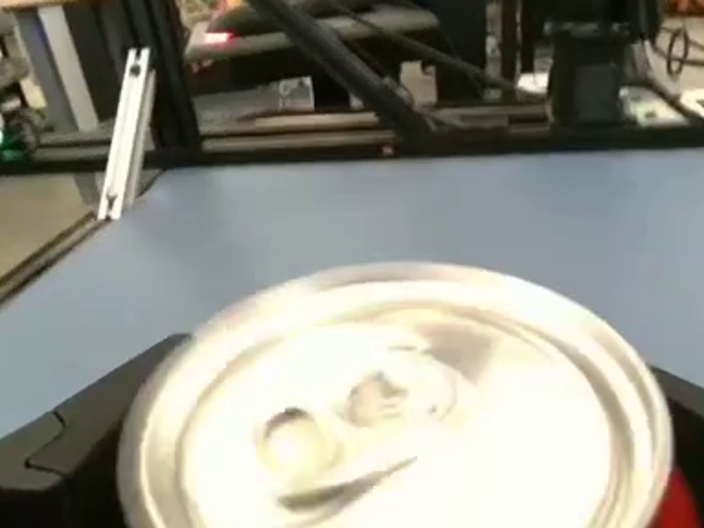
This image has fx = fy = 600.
farther from camera (the spot at pixel (203,286) vs the spot at pixel (278,26)) - The spot at pixel (278,26)
additional distance the spot at pixel (300,120) beyond the spot at pixel (131,247) - 16.4 centimeters
nearer of the spot at pixel (348,190) and the spot at pixel (245,446) - The spot at pixel (245,446)
line length the spot at pixel (245,446) to the spot at pixel (131,247) - 36.9 centimeters
measured depth of the spot at pixel (607,133) - 46.3 centimeters
point-to-point distance the spot at pixel (203,286)–the spot at pixel (348,190) - 15.1 centimeters
